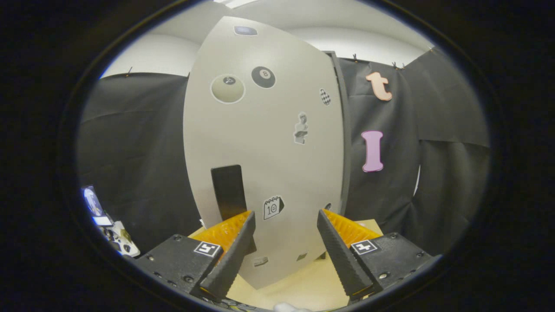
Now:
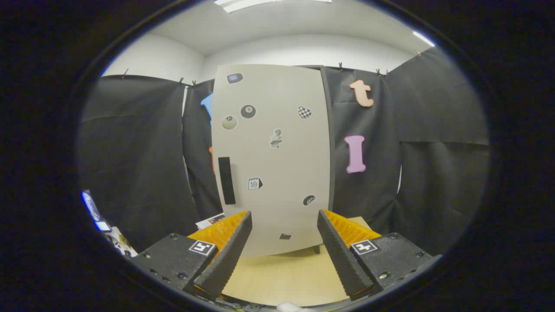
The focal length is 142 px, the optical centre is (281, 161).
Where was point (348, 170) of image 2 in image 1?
[365, 168]
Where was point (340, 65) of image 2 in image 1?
[354, 56]
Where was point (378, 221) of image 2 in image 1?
[391, 224]
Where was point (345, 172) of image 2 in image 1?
[361, 170]
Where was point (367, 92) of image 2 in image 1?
[385, 85]
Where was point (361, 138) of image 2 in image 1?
[379, 134]
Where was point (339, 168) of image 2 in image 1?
[354, 166]
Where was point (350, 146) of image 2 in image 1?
[367, 142]
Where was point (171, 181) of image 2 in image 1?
[178, 175]
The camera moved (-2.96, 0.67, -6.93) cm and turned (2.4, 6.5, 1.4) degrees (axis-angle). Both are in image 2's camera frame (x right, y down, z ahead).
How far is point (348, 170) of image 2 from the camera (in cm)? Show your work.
Match in image 1: (365, 168)
Lens distortion: too large to triangulate
Estimated depth ≈ 97.3 cm
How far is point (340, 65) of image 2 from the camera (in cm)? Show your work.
Match in image 1: (354, 56)
Lens distortion: too large to triangulate
Estimated depth ≈ 86.6 cm
